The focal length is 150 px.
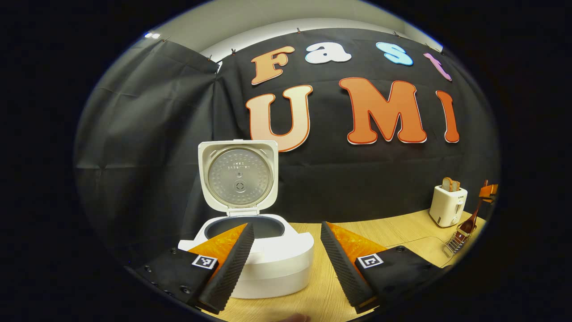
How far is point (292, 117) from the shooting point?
0.548 meters

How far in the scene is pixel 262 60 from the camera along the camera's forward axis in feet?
2.155

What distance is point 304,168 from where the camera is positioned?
556mm

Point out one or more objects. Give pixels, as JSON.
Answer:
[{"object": "plain light wall", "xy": [268, 18]}]

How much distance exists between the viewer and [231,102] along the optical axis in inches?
30.15

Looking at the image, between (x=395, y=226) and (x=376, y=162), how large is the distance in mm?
321

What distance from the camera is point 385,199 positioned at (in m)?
0.485

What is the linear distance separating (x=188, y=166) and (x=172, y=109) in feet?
1.183

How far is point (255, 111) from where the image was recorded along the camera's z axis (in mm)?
633

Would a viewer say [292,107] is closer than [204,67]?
Yes

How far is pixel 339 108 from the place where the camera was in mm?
470

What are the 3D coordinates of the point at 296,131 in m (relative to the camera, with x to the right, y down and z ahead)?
(0.045, -0.139, 0.540)

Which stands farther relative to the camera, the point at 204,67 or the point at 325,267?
the point at 204,67

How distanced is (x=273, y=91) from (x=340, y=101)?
0.317m

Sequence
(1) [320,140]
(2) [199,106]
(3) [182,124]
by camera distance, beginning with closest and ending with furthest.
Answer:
(1) [320,140]
(3) [182,124]
(2) [199,106]

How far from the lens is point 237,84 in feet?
2.430

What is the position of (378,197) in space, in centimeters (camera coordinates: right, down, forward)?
(39.5, 16.4, 49.6)

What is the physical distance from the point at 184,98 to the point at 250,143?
0.638m
